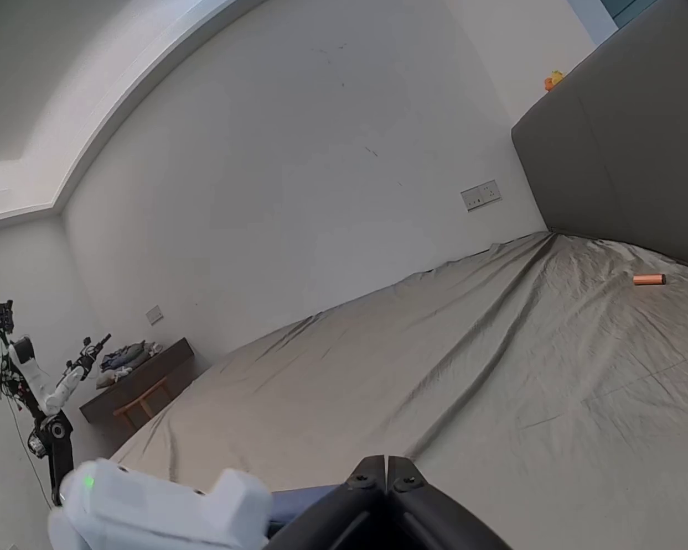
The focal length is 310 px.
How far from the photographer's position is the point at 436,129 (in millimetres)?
1351

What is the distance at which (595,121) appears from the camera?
0.54 m

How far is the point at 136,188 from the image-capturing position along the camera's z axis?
183.3 cm

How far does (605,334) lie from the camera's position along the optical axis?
37.2cm

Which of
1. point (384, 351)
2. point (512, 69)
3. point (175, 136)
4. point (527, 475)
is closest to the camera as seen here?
point (527, 475)

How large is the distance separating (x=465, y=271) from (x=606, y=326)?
0.77 meters

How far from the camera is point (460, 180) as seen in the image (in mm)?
1371

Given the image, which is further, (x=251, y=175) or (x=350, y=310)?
(x=251, y=175)

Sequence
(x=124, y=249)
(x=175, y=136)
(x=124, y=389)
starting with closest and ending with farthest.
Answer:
(x=124, y=389) < (x=175, y=136) < (x=124, y=249)

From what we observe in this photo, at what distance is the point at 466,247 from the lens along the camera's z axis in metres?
1.43

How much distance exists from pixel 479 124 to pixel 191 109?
1.60 metres

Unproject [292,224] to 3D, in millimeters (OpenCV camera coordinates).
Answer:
(-268, -266, 1620)

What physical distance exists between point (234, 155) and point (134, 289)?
1.23 metres

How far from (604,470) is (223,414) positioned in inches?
37.65

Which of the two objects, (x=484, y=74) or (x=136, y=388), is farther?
(x=136, y=388)

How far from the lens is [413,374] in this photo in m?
0.57

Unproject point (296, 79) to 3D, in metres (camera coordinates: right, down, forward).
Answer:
(-0.274, -1.029, 1.463)

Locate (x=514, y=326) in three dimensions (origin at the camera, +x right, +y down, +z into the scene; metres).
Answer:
(0.336, 0.096, 0.554)

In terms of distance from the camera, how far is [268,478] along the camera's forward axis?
44.7 cm

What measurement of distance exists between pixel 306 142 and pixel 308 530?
164.4 centimetres

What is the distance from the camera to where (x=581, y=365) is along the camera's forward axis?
34.6cm

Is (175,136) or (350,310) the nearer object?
(350,310)

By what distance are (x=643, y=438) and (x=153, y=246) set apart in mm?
2347
